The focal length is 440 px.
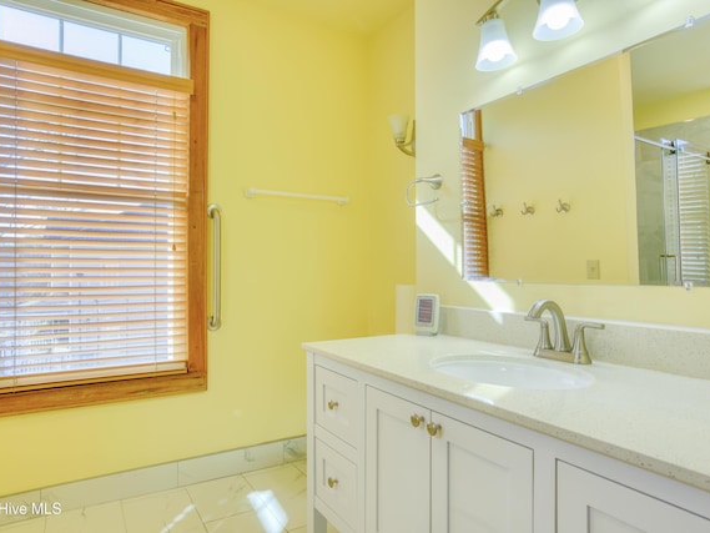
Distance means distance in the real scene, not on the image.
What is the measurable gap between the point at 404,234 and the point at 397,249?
0.10 metres

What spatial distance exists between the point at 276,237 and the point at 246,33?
1076 millimetres

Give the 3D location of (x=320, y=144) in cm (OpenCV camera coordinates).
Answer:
(-20, -70, 251)

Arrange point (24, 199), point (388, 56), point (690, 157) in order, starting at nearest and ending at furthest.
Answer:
1. point (690, 157)
2. point (24, 199)
3. point (388, 56)

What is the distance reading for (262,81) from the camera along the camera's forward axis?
7.65 feet

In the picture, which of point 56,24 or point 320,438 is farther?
point 56,24

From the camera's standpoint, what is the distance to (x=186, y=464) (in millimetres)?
2100

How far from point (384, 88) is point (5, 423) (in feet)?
7.97

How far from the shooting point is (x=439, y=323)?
1.77 metres

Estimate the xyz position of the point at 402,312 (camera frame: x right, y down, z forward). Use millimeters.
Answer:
(216, 211, 2006)

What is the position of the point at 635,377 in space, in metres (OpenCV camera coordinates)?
(0.68, 0.27, 1.08)

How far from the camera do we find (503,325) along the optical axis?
5.06 ft

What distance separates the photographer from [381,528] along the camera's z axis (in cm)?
121

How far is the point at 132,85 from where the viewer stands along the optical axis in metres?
1.99

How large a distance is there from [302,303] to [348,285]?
313 mm

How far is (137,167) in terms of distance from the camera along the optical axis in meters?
2.02

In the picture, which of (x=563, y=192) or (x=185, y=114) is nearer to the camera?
(x=563, y=192)

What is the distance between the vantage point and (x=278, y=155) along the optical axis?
93.6 inches

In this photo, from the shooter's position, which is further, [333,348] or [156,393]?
[156,393]

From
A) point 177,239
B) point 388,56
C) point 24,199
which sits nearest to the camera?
point 24,199

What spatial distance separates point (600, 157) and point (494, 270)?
51cm

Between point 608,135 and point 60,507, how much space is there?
2.50 metres

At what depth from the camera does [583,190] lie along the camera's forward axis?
1.36 m
